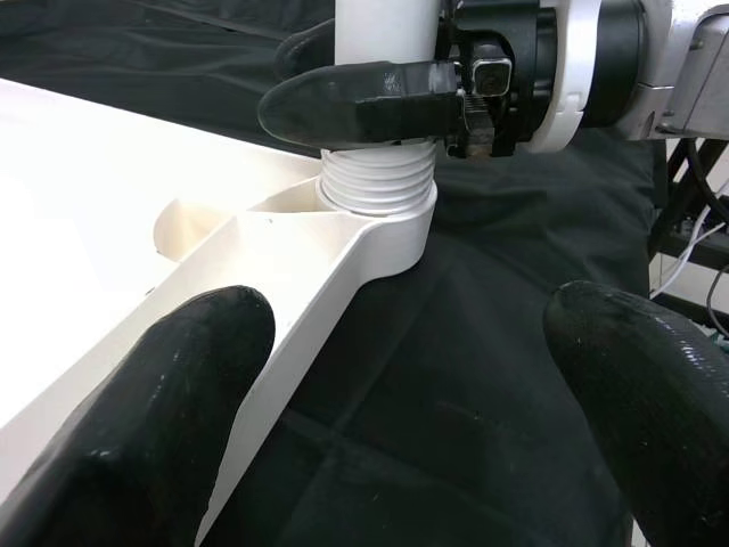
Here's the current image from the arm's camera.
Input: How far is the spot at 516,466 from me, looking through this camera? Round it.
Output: Seen from the camera, the spot at 516,466 lies at a depth of 0.17 metres.
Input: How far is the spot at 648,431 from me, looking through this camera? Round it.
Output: Seen from the camera, the spot at 648,431 lies at a depth of 0.07 metres.
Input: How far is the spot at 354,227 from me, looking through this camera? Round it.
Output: Seen from the camera, the spot at 354,227 lies at a depth of 0.20 metres.
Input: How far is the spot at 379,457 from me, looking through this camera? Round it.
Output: Seen from the camera, the spot at 379,457 lies at a depth of 0.16 metres.
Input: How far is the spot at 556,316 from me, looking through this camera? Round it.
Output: Seen from the camera, the spot at 556,316 lies at a depth of 0.10 metres.
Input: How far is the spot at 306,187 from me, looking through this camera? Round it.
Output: Seen from the camera, the spot at 306,187 lies at a depth of 0.21 metres.
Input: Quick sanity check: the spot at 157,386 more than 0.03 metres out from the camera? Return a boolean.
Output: true
